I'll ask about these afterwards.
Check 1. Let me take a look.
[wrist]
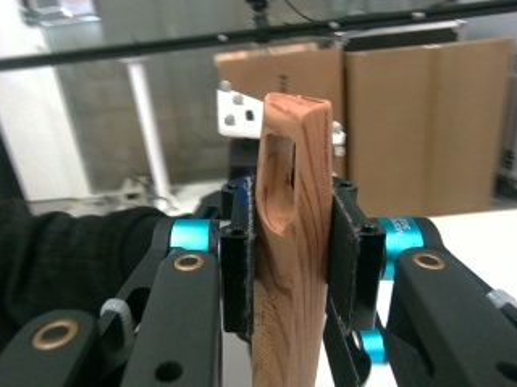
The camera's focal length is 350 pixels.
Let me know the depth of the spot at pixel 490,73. 1.68 m, roughly.
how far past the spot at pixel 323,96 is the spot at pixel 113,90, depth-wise 0.71 m, approximately.
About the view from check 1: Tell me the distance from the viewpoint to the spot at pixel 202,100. About 2.69 m from the camera.
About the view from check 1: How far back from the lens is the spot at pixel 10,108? Estimated at 2.51 m.
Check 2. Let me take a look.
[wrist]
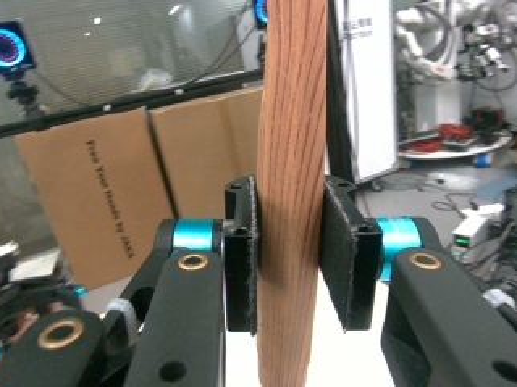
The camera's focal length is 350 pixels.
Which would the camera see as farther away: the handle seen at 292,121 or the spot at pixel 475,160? The spot at pixel 475,160 is the more distant one.
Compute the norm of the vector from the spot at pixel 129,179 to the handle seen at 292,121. Roughly 1.94 m in a straight line.
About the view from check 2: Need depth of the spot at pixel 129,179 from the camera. Looks like 1.90 m.
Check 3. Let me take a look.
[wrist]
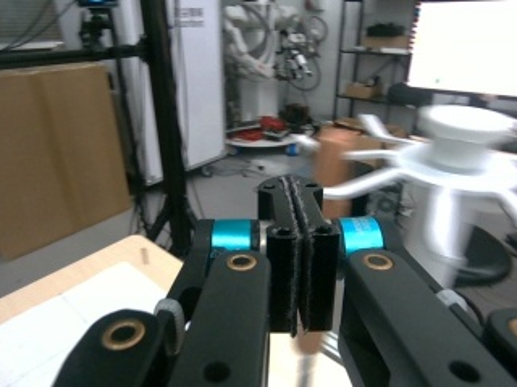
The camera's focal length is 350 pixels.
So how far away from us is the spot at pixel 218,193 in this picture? About 2.42 m from the camera.
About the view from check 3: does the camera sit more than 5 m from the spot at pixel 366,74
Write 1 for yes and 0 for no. 0
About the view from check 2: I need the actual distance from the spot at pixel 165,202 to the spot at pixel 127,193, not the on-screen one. Around 0.22 m.
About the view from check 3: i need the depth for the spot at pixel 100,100 Maybe 1.88 m.
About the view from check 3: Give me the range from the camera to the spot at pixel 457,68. That's 1.43 m.
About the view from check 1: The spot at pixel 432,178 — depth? It's 1.87 m away.
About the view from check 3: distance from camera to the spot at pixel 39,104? Looks like 1.66 m.
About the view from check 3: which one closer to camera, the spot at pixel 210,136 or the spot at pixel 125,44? The closer one is the spot at pixel 125,44.
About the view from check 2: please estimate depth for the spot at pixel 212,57 2.83 m.
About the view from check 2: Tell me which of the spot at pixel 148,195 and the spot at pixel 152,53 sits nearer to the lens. It's the spot at pixel 148,195.
